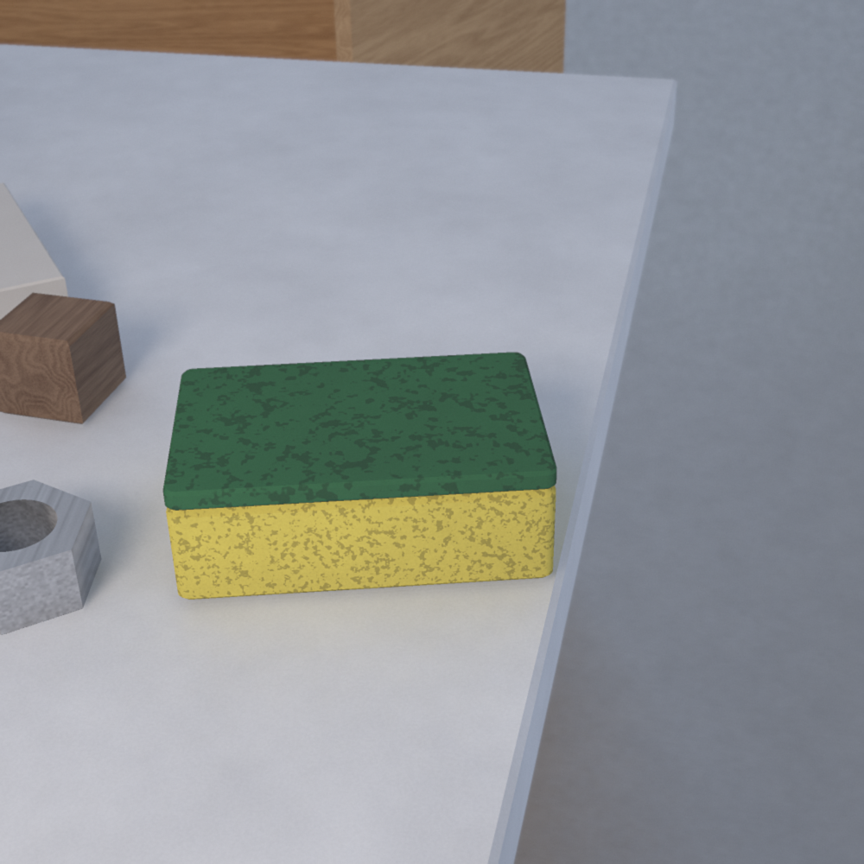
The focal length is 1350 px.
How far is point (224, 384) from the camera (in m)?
0.40
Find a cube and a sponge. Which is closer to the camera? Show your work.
Cube: at (59, 357), depth ~ 43.8 cm
Sponge: at (358, 476), depth ~ 35.7 cm
Compare the depths: 35.7 < 43.8
Closer: sponge
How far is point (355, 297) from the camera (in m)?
0.53
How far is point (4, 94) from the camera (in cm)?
75.3
